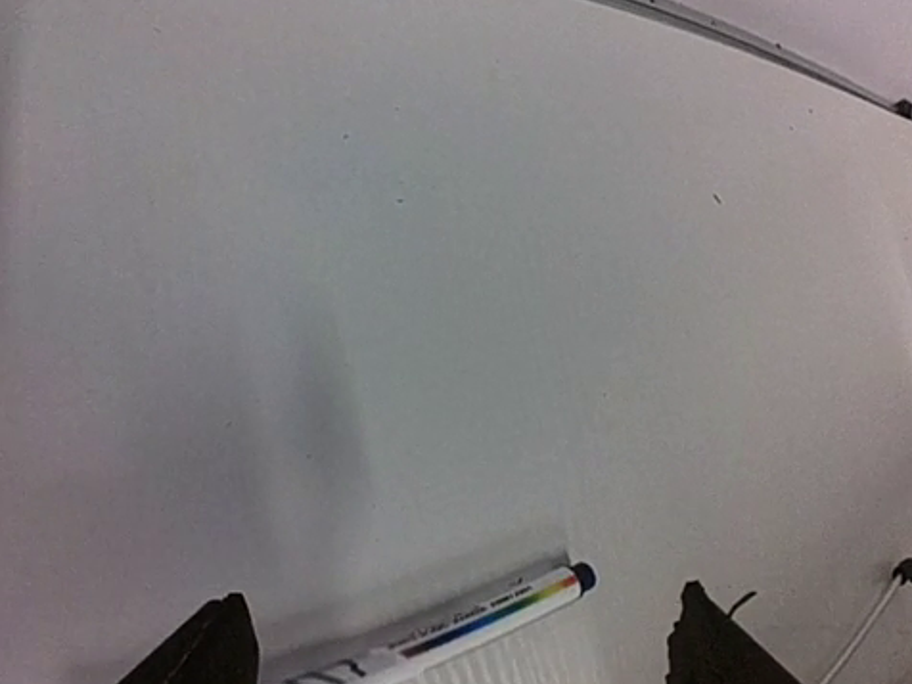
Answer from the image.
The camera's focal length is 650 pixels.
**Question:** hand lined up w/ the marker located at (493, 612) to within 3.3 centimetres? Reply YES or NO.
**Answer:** NO

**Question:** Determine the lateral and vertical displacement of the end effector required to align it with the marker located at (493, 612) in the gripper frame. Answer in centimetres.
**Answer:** right: 0.7 centimetres, down: 6.5 centimetres

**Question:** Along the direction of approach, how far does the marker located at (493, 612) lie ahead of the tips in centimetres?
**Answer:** ~5.4 centimetres

